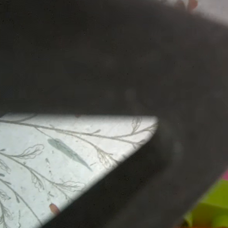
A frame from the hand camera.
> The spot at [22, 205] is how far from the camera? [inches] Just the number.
7.5
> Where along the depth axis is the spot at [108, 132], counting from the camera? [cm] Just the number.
15.7
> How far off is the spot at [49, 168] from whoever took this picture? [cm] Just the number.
17.7
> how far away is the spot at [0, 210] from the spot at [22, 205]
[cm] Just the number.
1.6
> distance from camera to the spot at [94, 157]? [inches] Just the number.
6.5
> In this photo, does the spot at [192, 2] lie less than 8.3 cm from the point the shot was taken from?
no
